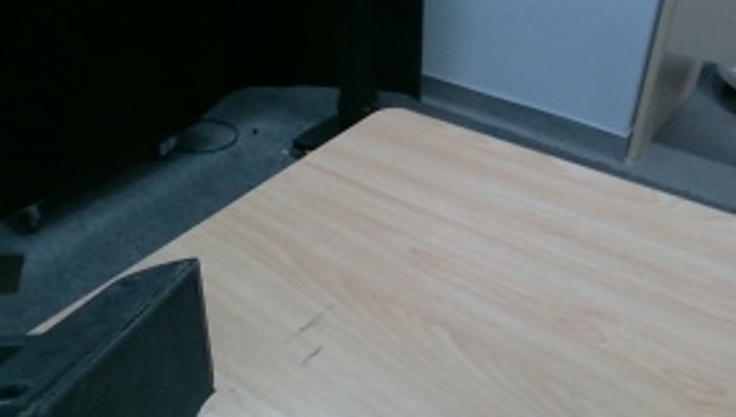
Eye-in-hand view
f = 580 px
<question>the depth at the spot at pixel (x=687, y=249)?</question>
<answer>41.3 cm.</answer>
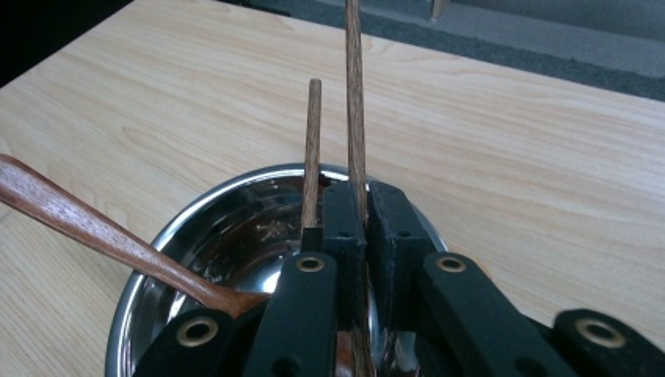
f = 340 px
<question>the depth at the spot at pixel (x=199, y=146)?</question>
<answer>25.1 cm.</answer>
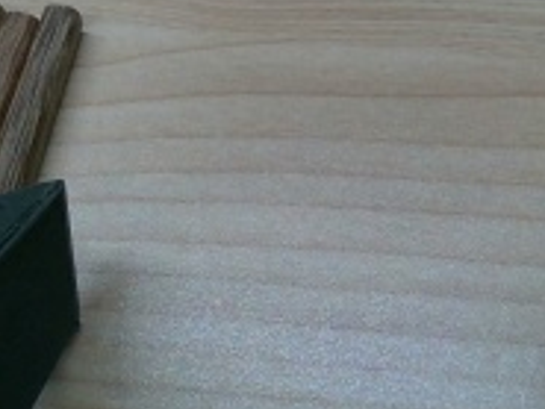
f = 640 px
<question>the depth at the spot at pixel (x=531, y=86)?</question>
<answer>11.8 cm.</answer>
